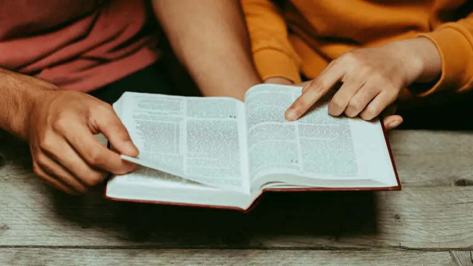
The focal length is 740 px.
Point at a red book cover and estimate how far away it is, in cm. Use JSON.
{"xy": [281, 189], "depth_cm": 70.8}
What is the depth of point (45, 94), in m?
0.76
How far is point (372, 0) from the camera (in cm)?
89.1
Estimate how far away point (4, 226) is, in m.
0.78
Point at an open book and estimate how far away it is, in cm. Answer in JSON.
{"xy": [245, 148], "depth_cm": 75.5}
